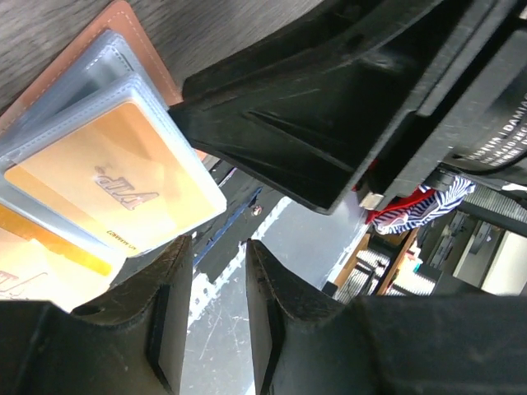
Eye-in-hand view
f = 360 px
The gap between the jaw tips and the tan-gold credit card at (x=108, y=176) is about 2 inches.
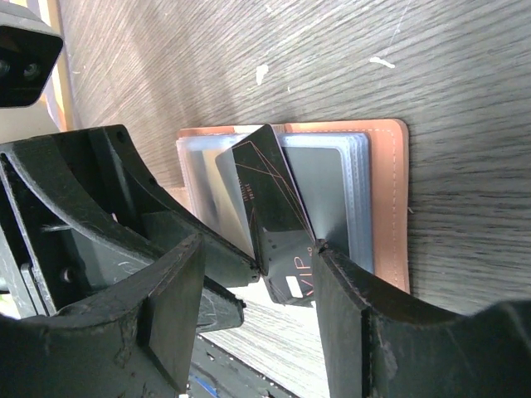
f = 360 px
The gap between the jaw tips and the black VIP credit card is about 1 inch.
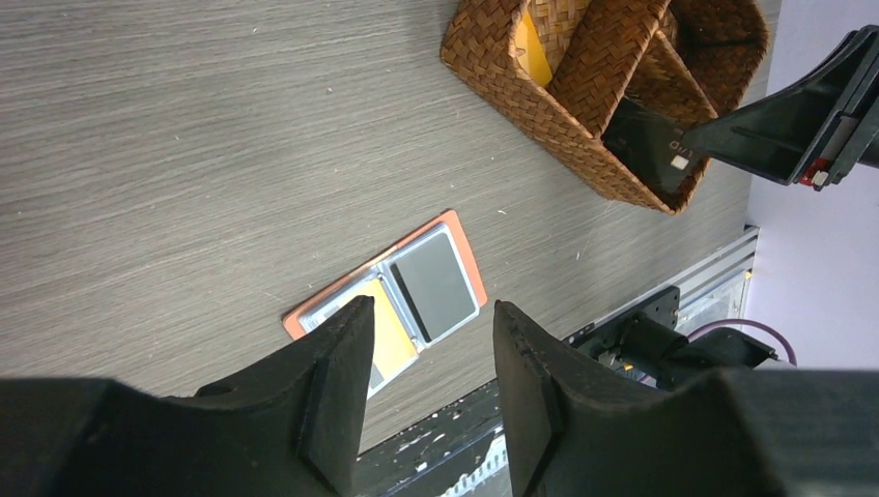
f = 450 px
The gap between the jaw tips and the basket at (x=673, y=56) is about 12 inches.
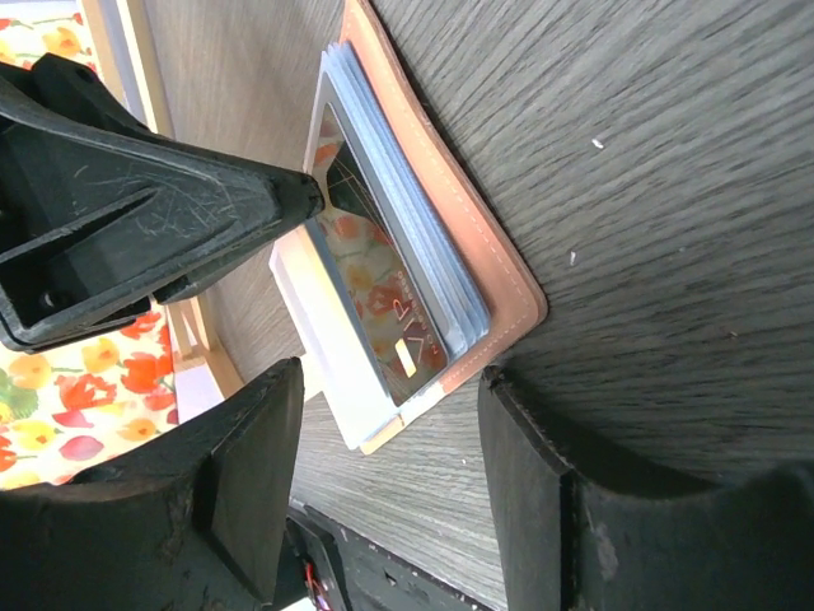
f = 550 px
The gap between the jaw tips and the glossy credit card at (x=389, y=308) is about 1 inch.
